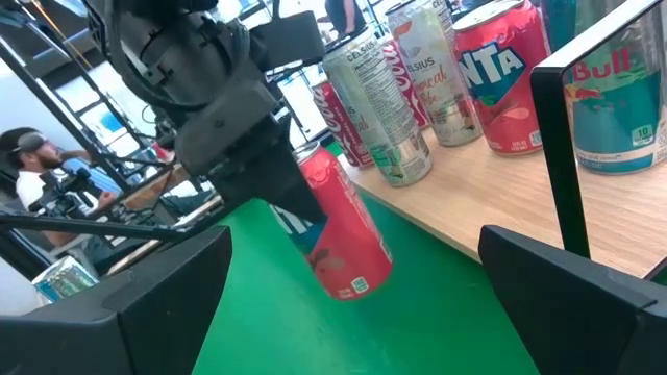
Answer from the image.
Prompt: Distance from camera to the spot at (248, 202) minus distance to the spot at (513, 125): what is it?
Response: Around 41.0 cm deeper.

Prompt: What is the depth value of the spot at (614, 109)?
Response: Approximately 20.4 cm.

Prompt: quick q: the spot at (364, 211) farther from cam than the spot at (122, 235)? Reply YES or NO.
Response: NO

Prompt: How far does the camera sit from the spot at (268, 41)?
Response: Depth: 23.1 cm.

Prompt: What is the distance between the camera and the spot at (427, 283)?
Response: That's 29.7 cm.

